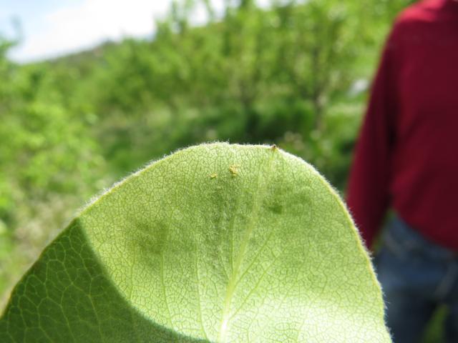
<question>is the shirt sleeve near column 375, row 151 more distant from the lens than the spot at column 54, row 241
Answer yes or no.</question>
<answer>Yes.</answer>
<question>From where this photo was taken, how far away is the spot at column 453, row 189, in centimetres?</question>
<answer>117.7 cm.</answer>
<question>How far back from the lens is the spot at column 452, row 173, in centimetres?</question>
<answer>116.8 cm.</answer>
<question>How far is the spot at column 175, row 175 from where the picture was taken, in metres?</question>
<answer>0.601 m.</answer>
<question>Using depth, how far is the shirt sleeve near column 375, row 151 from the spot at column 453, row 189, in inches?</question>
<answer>8.6 in.</answer>
